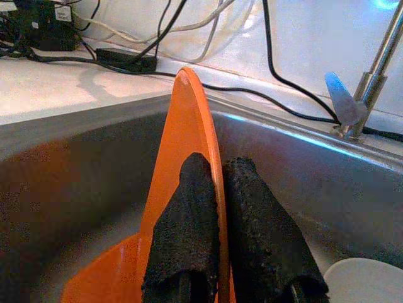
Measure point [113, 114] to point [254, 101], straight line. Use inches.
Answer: 9.8 inches
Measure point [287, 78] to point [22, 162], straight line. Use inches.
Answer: 15.4 inches
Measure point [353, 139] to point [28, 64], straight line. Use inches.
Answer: 22.2 inches
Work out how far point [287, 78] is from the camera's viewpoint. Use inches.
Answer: 16.8 inches
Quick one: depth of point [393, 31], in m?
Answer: 0.287 meters
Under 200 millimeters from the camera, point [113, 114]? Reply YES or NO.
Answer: NO
